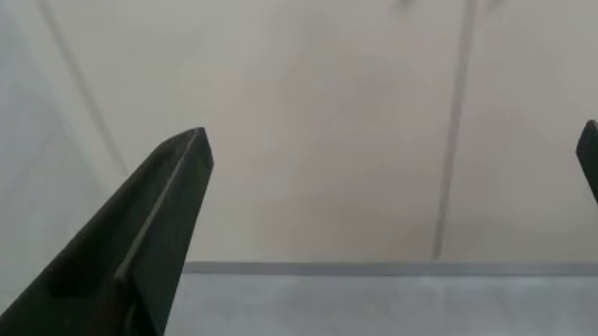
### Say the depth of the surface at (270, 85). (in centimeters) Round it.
Approx. 50 cm

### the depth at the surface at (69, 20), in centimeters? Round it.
Approx. 47 cm

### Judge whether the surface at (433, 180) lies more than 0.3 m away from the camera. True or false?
True

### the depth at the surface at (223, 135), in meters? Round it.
Approx. 0.55 m

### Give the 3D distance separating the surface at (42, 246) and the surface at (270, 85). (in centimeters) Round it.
Approx. 37 cm

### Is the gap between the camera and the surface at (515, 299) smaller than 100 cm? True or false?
True

